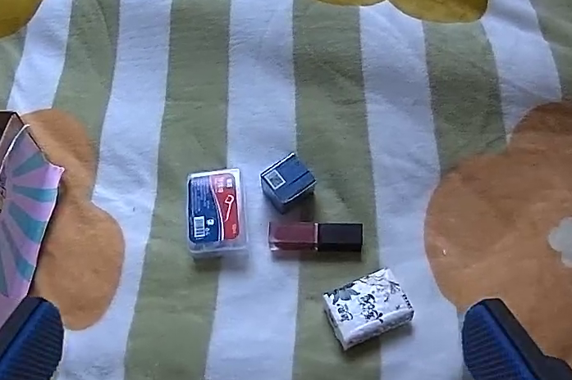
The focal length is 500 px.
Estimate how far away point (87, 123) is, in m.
0.512
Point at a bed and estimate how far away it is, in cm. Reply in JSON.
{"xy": [340, 65], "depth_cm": 48.4}
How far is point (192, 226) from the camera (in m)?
0.423
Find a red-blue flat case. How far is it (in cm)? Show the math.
Location: (216, 214)
Edge pixels: (186, 215), (243, 209)
Span in the image = sqrt((243 - 186)**2 + (215 - 209)**2) = 57 px
Actual span ~ 5.0 cm
Depth = focal length * actual span / span in the image = 500 * 5.0 / 57 = 43.9 cm
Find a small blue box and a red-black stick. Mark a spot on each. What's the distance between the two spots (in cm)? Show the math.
Small blue box: pixel (290, 181), depth ~ 43.0 cm
Red-black stick: pixel (316, 238), depth ~ 41.8 cm
Gap in the image plane ~ 5.3 cm
Depth gap = 43.0 - 41.8 = 1.2 cm
Total distance = sqrt(gap in the image plane**2 + depth gap**2) = sqrt(5.3**2 + 1.2**2) = 5.4 cm
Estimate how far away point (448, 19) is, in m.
0.488
